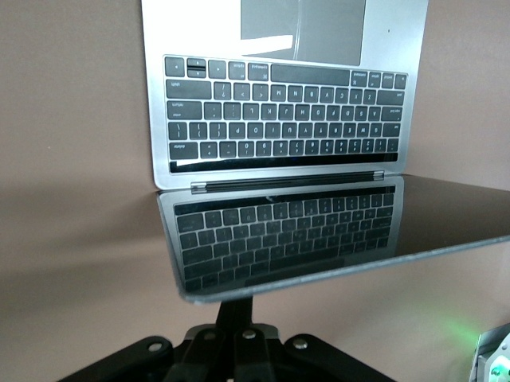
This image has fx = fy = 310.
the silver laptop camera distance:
12 inches
